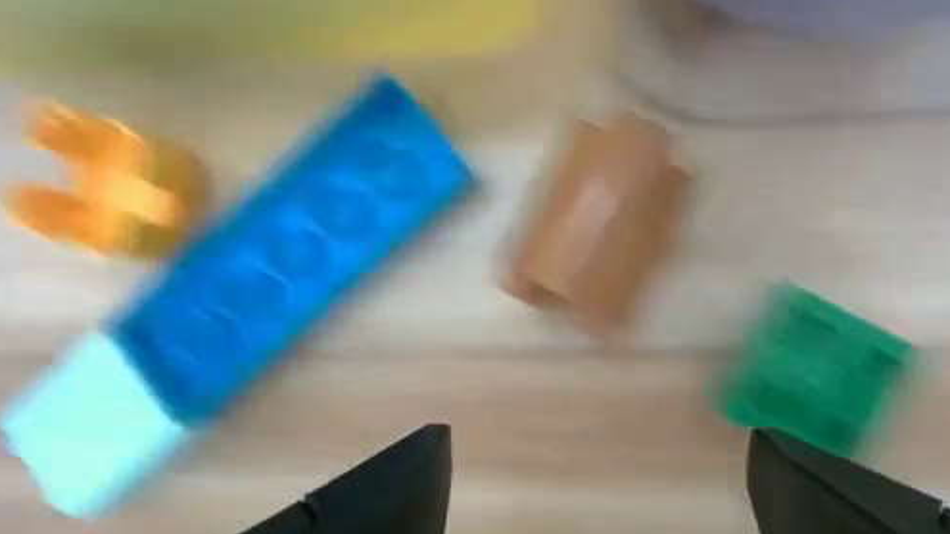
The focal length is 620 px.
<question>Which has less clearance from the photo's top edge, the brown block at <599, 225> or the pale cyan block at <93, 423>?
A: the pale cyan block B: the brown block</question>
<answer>B</answer>
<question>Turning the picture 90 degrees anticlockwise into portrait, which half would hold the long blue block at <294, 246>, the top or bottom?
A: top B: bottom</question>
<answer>B</answer>
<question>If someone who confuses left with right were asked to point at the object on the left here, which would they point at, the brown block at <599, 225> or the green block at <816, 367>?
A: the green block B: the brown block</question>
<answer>A</answer>
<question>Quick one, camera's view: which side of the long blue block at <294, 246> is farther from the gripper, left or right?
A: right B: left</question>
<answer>B</answer>
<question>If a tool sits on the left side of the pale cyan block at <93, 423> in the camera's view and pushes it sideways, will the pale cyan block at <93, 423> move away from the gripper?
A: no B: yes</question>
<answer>A</answer>
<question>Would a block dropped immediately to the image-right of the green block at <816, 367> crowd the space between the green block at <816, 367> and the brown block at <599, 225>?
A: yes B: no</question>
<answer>B</answer>
